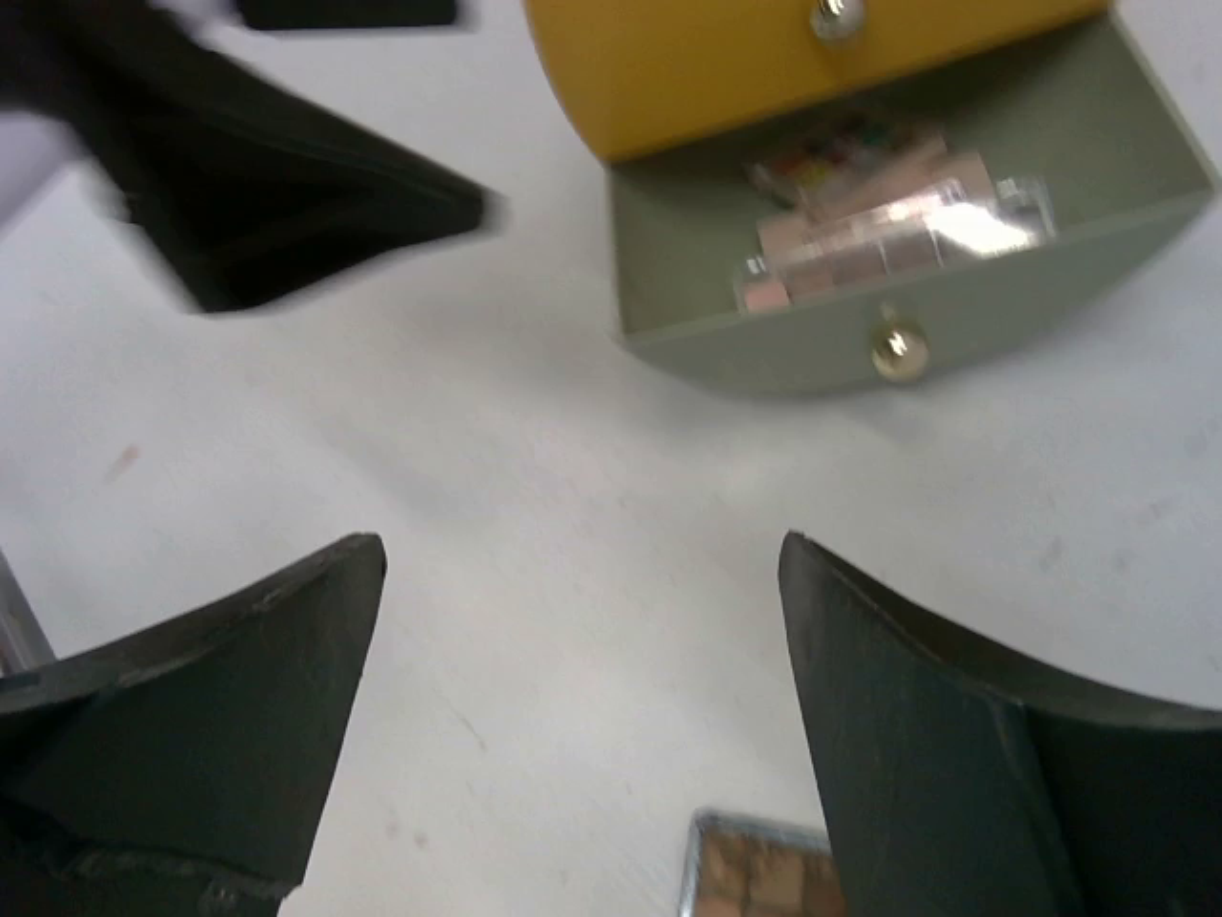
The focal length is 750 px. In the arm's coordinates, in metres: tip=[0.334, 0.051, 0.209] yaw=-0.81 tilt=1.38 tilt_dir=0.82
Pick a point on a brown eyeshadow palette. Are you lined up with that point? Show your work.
Brown eyeshadow palette: pixel (753, 868)
Spot straight below the gripper: (736, 716)
Offset right in the picture ~ 0.004 m
Offset up in the picture ~ -0.057 m
Picture right, in the arm's axes = (cos(yaw), sin(yaw)) = (cos(-0.81), sin(-0.81)) = (0.689, -0.724)
Picture up, in the arm's axes = (-sin(yaw), cos(yaw)) = (0.724, 0.689)
Move = offset right * picture right + offset up * picture up = 0.004 * (0.689, -0.724) + (-0.057) * (0.724, 0.689) = (-0.039, -0.042) m
Goal = tip + move = (0.334, 0.051) + (-0.039, -0.042) = (0.295, 0.009) m
Distance to move = sqrt((-0.039)**2 + (-0.042)**2) = 0.057 m
Lined up (within 0.02 m)? 0.057 >= 0.02, so no
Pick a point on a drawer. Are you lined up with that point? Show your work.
Drawer: pixel (1127, 172)
Spot straight below the gripper: (736, 716)
Offset right in the picture ~ 0.175 m
Offset up in the picture ~ 0.175 m
Picture right, in the arm's axes = (cos(yaw), sin(yaw)) = (cos(-0.81), sin(-0.81)) = (0.689, -0.724)
Picture up, in the arm's axes = (-sin(yaw), cos(yaw)) = (0.724, 0.689)
Move = offset right * picture right + offset up * picture up = 0.175 * (0.689, -0.724) + 0.175 * (0.724, 0.689) = (0.247, -0.006) m
Goal = tip + move = (0.334, 0.051) + (0.247, -0.006) = (0.581, 0.045) m
Distance to move = sqrt(0.247**2 + (-0.006)**2) = 0.247 m
Lined up (within 0.02 m)? 0.247 >= 0.02, so no
